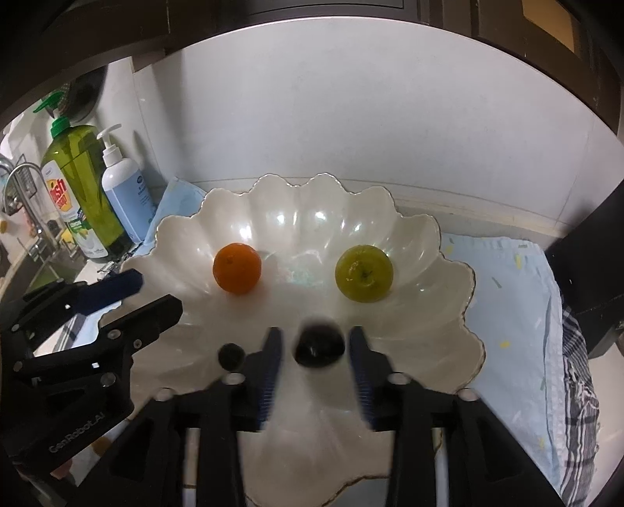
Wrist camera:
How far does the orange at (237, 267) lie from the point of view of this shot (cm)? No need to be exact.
Approx. 20cm
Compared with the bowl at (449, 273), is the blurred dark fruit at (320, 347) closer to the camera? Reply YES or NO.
YES
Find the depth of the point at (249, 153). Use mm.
Approx. 250mm
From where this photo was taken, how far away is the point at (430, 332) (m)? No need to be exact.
Approx. 0.15m
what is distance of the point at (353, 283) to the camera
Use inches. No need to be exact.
Approx. 7in
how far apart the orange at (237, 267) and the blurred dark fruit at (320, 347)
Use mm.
Approx. 124mm
